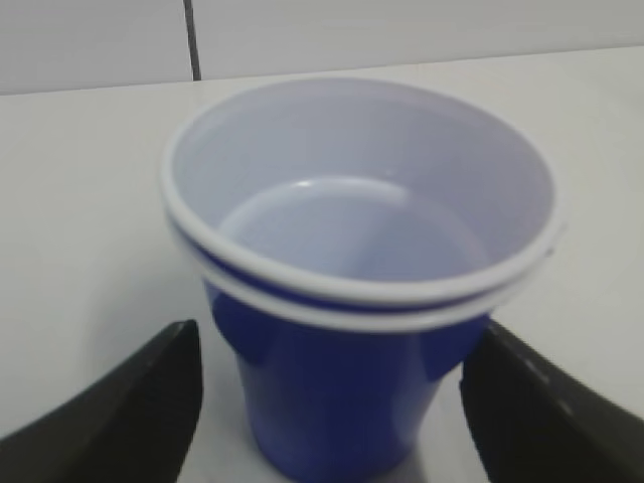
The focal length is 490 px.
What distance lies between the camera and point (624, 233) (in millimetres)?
208

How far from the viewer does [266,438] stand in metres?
0.120

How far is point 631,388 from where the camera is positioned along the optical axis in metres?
0.150

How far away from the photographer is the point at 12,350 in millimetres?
152

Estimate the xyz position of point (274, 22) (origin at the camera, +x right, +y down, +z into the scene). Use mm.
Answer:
(-30, -126, 310)

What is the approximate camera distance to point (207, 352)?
154 mm

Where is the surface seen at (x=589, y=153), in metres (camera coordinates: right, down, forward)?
(0.138, -0.037, 0.258)

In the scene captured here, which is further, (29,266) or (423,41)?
(423,41)

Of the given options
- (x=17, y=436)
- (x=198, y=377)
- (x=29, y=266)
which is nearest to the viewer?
(x=17, y=436)

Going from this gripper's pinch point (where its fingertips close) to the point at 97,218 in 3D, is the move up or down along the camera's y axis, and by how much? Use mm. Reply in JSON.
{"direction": "up", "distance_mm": 34}

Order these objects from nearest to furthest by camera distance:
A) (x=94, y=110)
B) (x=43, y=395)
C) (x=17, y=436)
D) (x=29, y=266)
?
(x=17, y=436) → (x=43, y=395) → (x=29, y=266) → (x=94, y=110)

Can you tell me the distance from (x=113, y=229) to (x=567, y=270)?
0.578 ft

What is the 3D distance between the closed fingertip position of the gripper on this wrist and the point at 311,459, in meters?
0.023

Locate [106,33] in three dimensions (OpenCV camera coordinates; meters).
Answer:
(-0.123, -0.109, 0.286)

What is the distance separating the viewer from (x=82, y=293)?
0.171 metres

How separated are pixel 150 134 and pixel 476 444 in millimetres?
212

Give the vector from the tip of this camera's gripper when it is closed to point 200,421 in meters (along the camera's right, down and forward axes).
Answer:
(-0.036, 0.022, 0.017)

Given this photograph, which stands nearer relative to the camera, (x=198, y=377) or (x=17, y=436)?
(x=17, y=436)

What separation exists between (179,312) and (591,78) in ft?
1.023

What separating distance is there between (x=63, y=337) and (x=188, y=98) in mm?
172

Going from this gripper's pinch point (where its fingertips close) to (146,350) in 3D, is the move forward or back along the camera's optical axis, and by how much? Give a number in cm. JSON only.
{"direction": "back", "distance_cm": 2.1}

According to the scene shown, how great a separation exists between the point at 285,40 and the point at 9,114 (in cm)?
16.3

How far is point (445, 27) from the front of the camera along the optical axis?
350mm

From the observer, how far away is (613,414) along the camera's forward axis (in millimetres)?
78

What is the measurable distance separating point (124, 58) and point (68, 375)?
0.212 m

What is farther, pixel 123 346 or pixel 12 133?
pixel 12 133

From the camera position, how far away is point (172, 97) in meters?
0.289
